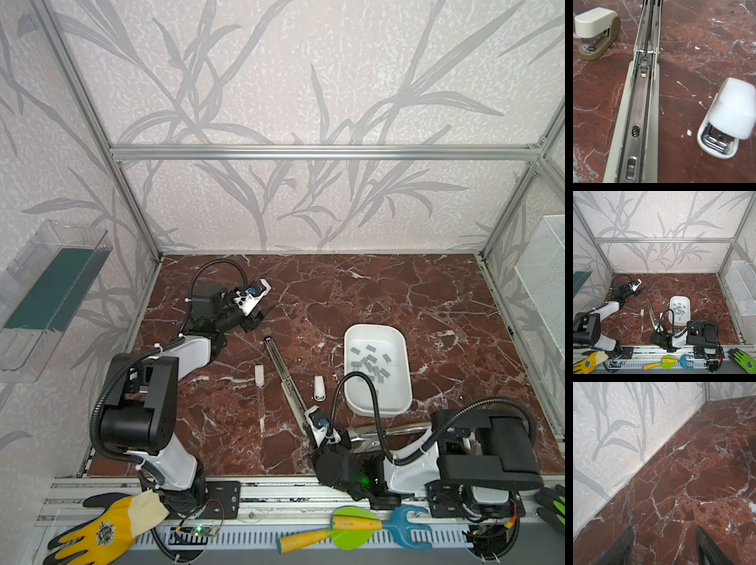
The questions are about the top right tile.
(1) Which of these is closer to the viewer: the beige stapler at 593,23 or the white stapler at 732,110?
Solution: the white stapler
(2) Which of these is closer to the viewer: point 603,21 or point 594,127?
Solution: point 594,127
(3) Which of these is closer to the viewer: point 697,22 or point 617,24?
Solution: point 617,24
